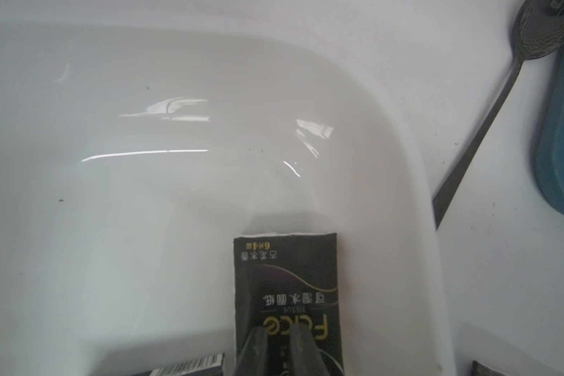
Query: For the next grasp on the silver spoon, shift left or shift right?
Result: right
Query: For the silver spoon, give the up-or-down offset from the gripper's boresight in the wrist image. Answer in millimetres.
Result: 105 mm up
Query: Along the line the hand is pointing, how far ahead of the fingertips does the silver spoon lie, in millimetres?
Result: approx. 133 mm
